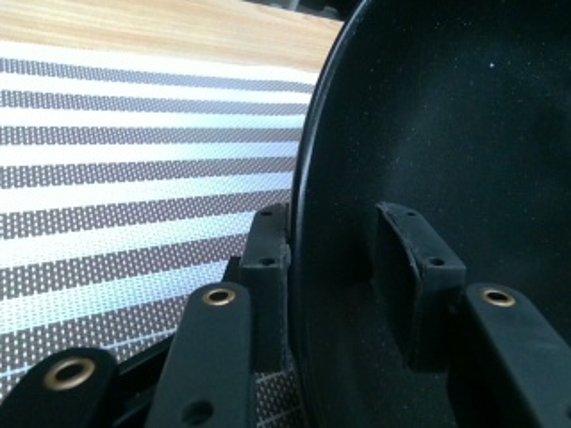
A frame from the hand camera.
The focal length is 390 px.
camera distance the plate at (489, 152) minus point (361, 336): 5.2 cm.
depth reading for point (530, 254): 15.2 cm.
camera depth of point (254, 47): 27.3 cm.
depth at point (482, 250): 13.9 cm.
